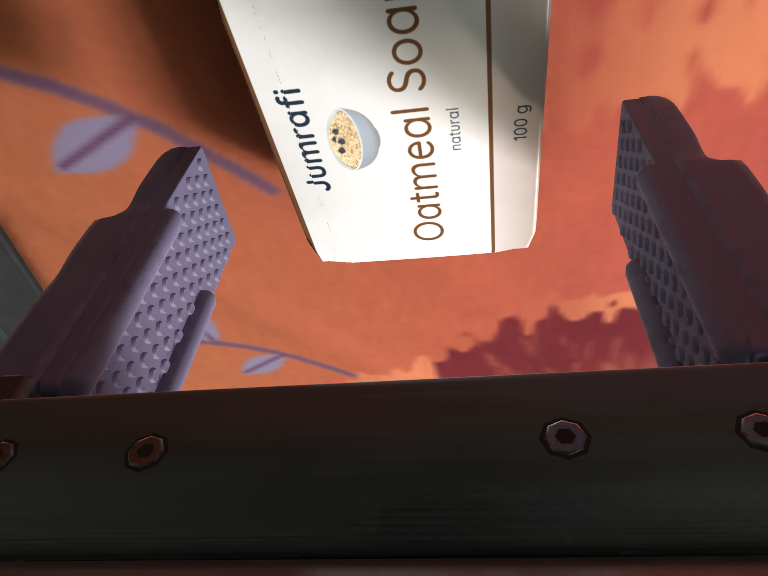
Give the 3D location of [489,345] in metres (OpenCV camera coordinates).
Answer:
(0.047, 0.026, 0.280)

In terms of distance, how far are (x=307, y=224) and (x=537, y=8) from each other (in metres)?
0.077

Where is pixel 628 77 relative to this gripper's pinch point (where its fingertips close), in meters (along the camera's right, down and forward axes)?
(0.058, -0.028, 0.014)

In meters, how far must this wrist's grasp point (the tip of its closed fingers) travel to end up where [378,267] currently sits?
0.086

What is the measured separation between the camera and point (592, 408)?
63mm

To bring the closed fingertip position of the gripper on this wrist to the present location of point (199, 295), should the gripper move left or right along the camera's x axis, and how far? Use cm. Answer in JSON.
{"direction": "left", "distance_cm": 4.7}

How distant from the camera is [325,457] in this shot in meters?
0.063

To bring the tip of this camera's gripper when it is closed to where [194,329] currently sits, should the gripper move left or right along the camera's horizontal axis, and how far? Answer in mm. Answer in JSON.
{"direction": "left", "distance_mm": 46}

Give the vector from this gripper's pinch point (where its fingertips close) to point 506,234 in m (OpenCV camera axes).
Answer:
(0.026, 0.013, 0.013)

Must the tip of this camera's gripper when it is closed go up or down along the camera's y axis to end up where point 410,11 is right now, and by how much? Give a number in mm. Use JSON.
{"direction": "up", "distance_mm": 23}

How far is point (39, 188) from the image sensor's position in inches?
8.07

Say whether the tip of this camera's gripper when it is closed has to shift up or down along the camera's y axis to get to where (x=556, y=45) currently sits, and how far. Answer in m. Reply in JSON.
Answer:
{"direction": "up", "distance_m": 0.034}

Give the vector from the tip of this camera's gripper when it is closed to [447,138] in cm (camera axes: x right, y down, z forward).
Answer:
(0.8, -0.6, -1.3)

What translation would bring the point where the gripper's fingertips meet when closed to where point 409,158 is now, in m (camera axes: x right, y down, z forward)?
(0.000, -0.003, -0.008)

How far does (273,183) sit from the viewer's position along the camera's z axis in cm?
19.9

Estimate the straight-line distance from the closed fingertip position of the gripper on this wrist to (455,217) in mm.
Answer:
17

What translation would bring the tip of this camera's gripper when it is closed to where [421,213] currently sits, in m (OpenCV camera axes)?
(0.003, 0.008, 0.007)

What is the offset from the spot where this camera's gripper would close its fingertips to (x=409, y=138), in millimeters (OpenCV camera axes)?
(0, -6, -12)

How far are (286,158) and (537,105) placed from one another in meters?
0.057

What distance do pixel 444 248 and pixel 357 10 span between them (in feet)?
0.233
